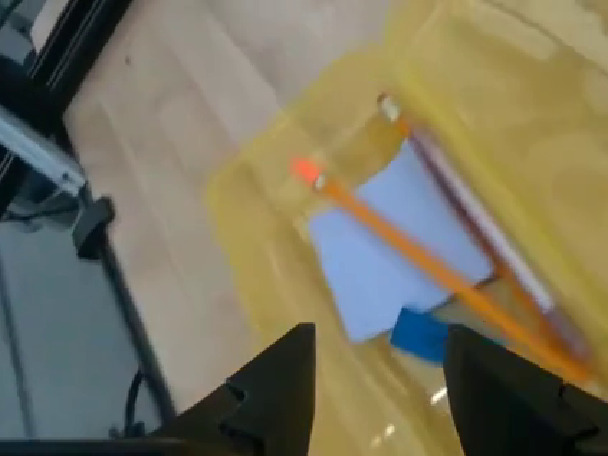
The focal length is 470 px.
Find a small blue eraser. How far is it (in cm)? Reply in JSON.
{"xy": [420, 334], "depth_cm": 22.4}
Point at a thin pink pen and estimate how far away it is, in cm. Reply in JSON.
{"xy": [489, 246], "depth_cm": 21.9}
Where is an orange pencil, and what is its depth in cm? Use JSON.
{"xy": [462, 294], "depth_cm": 22.0}
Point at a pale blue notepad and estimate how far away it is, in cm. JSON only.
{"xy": [352, 281], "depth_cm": 25.9}
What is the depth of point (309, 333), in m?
0.099
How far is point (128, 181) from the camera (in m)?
0.405
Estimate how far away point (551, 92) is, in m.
0.216
